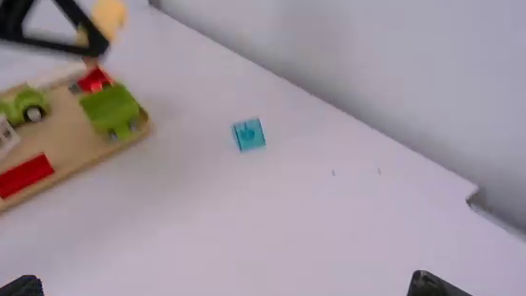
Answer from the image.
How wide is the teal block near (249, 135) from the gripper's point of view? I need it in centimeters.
3.5 cm, roughly.
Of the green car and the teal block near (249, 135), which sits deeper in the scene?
The green car is deeper.
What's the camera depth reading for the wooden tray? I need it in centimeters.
It's roughly 50.2 cm from the lens.
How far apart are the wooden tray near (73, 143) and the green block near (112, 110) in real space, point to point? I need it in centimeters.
Roughly 7.5 cm.
